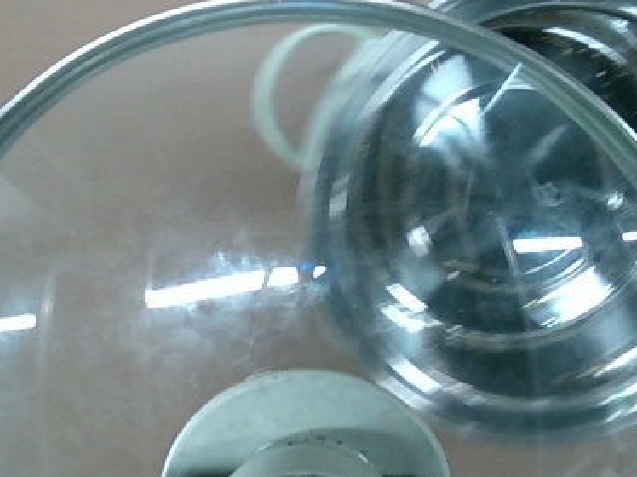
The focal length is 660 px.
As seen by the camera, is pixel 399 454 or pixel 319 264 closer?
pixel 399 454

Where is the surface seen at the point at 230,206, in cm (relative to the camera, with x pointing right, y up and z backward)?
(-5.1, 1.8, -38.9)

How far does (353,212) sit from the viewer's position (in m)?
0.31

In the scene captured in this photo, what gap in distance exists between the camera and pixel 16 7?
1.387 feet

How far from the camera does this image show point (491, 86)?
29.1 centimetres

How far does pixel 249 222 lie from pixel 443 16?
0.21 metres

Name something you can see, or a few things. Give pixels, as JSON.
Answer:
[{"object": "pot", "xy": [564, 241]}, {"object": "lid", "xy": [104, 292]}]

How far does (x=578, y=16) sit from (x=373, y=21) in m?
0.18

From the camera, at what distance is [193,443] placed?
0.503 feet

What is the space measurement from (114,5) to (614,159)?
34.0 centimetres

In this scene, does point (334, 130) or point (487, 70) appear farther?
point (334, 130)

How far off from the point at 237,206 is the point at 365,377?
13.3 centimetres

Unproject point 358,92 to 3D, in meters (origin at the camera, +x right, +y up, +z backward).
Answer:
(0.018, 0.064, -0.295)

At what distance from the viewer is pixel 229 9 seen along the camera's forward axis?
16.4cm

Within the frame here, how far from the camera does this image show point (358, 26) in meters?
0.17

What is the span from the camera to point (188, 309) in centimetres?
30.9

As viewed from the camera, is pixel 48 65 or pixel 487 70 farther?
pixel 48 65

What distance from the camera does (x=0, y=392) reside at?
23.4cm
